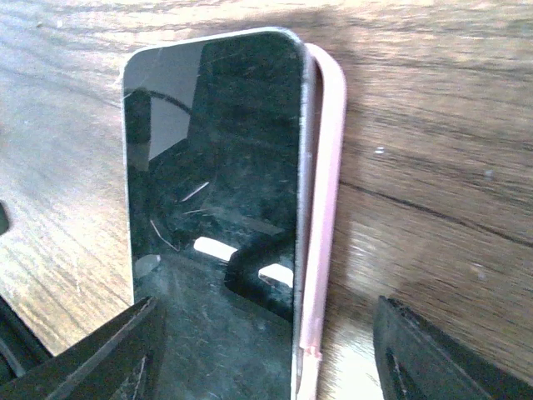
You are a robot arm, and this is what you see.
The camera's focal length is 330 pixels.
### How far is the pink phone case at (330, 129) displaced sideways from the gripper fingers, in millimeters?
17 to the right

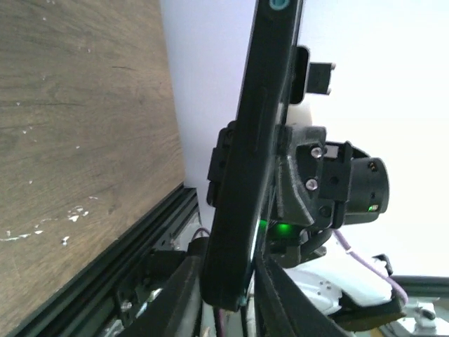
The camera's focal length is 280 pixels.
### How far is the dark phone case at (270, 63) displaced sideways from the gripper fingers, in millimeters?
13 to the right

